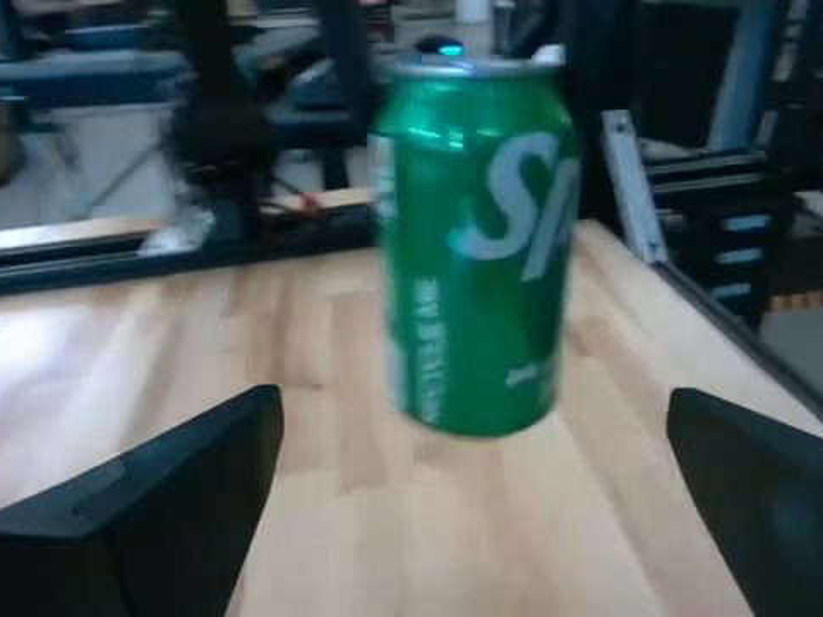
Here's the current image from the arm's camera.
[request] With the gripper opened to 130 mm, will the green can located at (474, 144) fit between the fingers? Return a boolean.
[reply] true
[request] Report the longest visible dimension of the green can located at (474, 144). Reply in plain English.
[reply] Taking its longest dimension, the green can located at (474, 144) measures about 119 mm.
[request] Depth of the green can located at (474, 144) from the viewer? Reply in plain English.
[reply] The distance from the camera to the green can located at (474, 144) is 148 mm.
